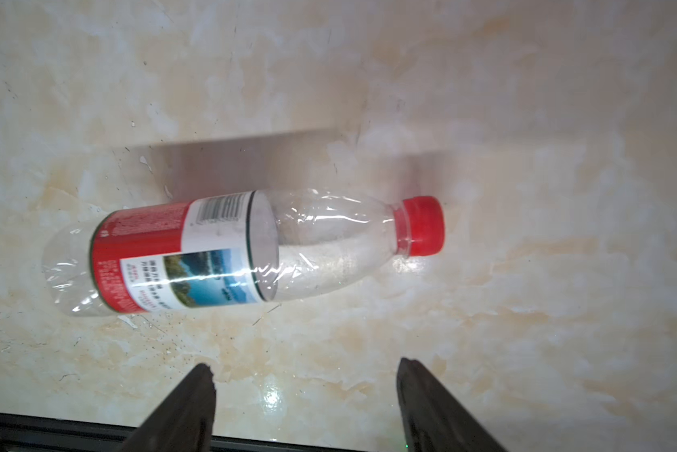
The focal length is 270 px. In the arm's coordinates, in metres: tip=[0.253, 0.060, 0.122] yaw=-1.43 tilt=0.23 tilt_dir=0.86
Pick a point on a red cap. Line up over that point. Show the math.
Red cap: pixel (422, 206)
Spot straight below the gripper: (331, 250)
Gap right in the image ~ 0.049 m
Gap up in the image ~ 0.042 m
Image right, in the arm's axes = (cos(yaw), sin(yaw)) = (cos(-1.43), sin(-1.43)) = (0.140, -0.990)
Image up, in the arm's axes = (-sin(yaw), cos(yaw)) = (0.990, 0.140)
Move = gap right * image right + gap up * image up = 0.049 * (0.140, -0.990) + 0.042 * (0.990, 0.140) = (0.048, -0.043) m
Goal = tip + move = (0.253, 0.060) + (0.048, -0.043) = (0.301, 0.017) m
Length of the move = sqrt(0.048**2 + (-0.043)**2) = 0.064 m
Lined up to begin with (within 0.02 m)? 0.064 >= 0.02, so no
